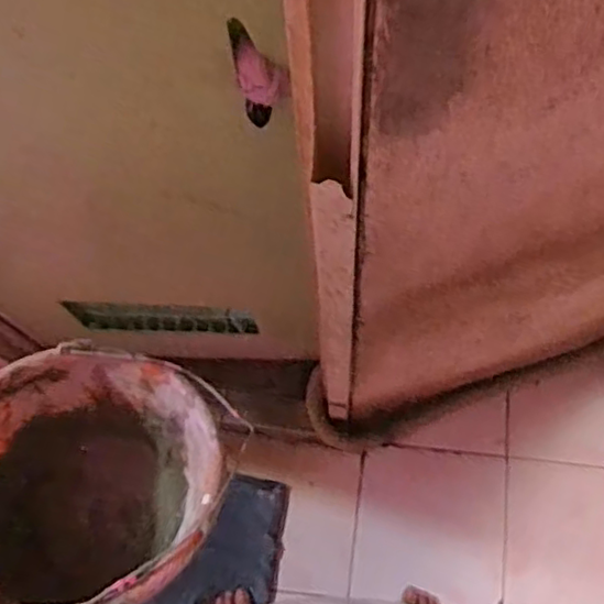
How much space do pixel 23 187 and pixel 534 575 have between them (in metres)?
1.377

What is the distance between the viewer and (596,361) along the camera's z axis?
1512 millimetres

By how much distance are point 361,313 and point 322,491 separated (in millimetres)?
755

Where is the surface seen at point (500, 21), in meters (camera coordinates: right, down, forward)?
(0.124, -0.176, 0.424)

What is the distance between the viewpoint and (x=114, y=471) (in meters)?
0.796

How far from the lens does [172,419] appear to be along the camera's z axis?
74.5cm

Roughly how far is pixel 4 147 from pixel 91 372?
1.003 metres

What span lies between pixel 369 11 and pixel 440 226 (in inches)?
12.85

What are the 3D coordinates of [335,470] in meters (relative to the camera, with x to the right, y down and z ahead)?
(0.074, 0.358, 1.530)

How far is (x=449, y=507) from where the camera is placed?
58.72 inches

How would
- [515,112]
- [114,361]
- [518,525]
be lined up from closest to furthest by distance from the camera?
[515,112] < [114,361] < [518,525]

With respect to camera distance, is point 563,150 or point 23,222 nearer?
point 563,150

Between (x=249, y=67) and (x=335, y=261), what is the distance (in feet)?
0.688

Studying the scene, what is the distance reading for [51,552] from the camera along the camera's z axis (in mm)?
776

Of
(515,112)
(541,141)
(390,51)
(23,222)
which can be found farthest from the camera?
(23,222)

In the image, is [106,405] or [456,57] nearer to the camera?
[456,57]

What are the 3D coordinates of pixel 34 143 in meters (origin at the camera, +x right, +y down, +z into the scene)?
(-0.574, -0.346, 1.585)

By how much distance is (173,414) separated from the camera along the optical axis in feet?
2.421

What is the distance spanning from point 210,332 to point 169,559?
0.923m

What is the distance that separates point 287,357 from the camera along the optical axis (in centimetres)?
153.4

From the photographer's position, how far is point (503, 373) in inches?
61.34

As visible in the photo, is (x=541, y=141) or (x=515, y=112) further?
(x=541, y=141)

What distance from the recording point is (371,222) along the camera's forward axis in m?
0.654
